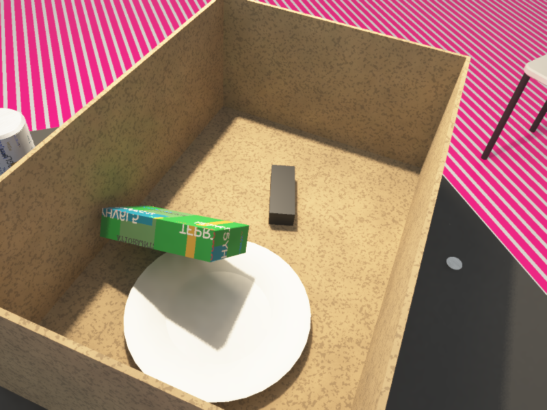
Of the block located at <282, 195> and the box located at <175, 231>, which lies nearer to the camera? the box
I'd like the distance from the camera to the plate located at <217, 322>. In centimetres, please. 61.8 centimeters
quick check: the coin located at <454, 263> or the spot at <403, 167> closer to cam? the coin located at <454, 263>
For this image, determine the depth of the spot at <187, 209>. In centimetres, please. 75.1 centimeters
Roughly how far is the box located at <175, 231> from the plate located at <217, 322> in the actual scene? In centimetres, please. 13.1 centimeters
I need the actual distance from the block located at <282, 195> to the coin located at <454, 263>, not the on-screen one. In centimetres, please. 27.5 centimeters
